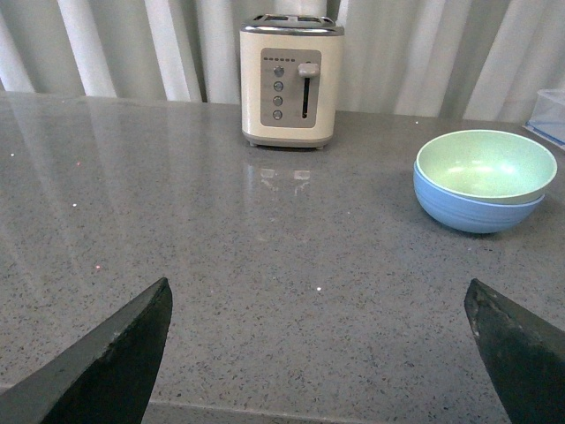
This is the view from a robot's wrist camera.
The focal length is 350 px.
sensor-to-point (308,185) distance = 49 cm.
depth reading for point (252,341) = 26 cm.
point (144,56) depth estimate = 79 cm.
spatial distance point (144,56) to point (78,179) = 43 cm.
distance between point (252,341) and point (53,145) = 52 cm.
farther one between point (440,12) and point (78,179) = Point (440,12).
